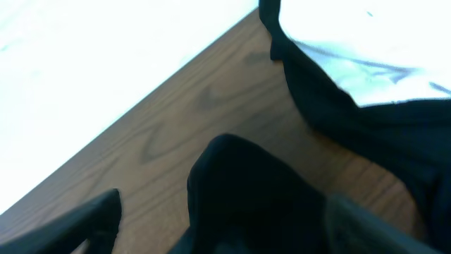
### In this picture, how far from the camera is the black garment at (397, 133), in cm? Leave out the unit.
14.2

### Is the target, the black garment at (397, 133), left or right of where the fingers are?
right

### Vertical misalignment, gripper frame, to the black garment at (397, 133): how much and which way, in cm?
up by 0.8

